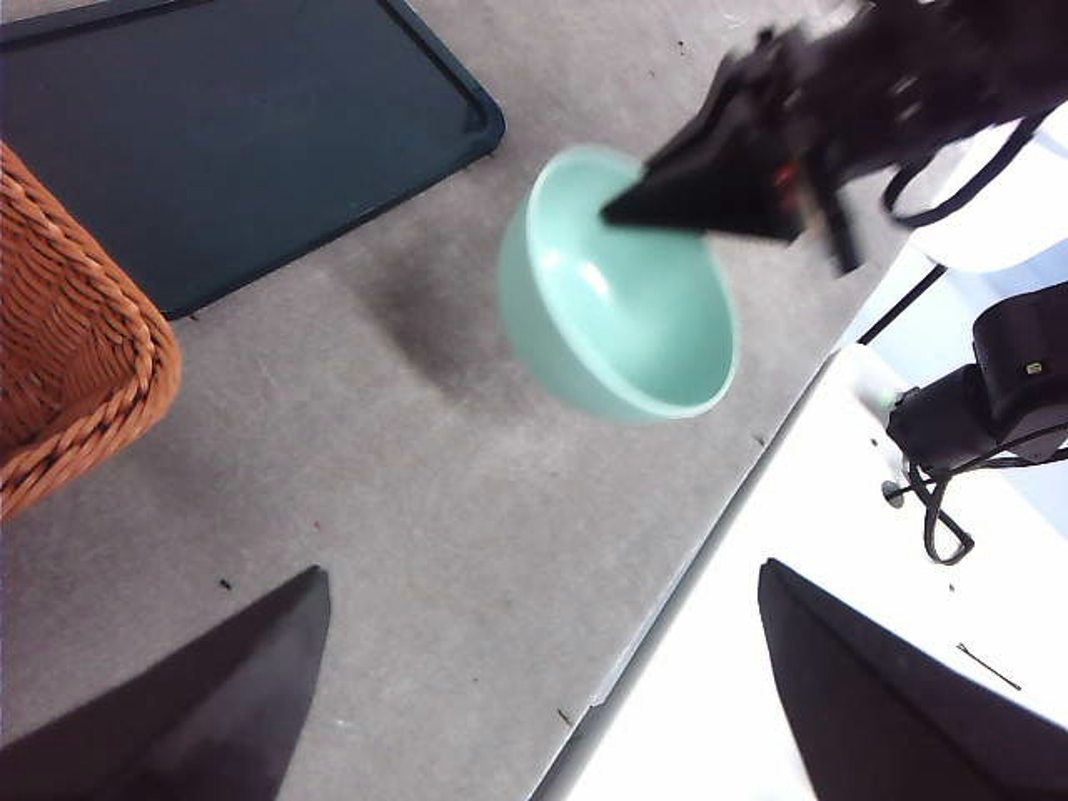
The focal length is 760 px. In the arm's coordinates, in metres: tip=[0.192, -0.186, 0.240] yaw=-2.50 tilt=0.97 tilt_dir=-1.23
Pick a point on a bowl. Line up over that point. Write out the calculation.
Bowl: at (626, 307)
Where the gripper would land: (327, 752)
Offset right in the picture ≈ 0.112 m
Offset up in the picture ≈ 0.208 m
Picture right, in the arm's axes = (cos(yaw), sin(yaw)) = (cos(-2.50), sin(-2.50)) = (-0.801, -0.598)
Picture up, in the arm's axes = (-sin(yaw), cos(yaw)) = (0.598, -0.801)
Move = offset right * picture right + offset up * picture up = 0.112 * (-0.801, -0.598) + 0.208 * (0.598, -0.801) = (0.035, -0.234) m
Goal = tip + move = (0.192, -0.186) + (0.035, -0.234) = (0.227, -0.420) m
Distance to move = sqrt(0.035^2 + (-0.234)^2) = 0.237 m
Lined up already (within 0.02 m)? 0.237 >= 0.02, so no
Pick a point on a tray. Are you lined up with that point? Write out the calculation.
Tray: at (219, 136)
Where the gripper would land: (327, 752)
Offset right in the picture ≈ -0.099 m
Offset up in the picture ≈ 0.280 m
Picture right, in the arm's axes = (cos(yaw), sin(yaw)) = (cos(-2.50), sin(-2.50)) = (-0.801, -0.598)
Picture up, in the arm's axes = (-sin(yaw), cos(yaw)) = (0.598, -0.801)
Move = offset right * picture right + offset up * picture up = -0.099 * (-0.801, -0.598) + 0.280 * (0.598, -0.801) = (0.247, -0.165) m
Goal = tip + move = (0.192, -0.186) + (0.247, -0.165) = (0.439, -0.351) m
Distance to move = sqrt(0.247^2 + (-0.165)^2) = 0.297 m
Lined up (within 0.02 m)? 0.297 >= 0.02, so no
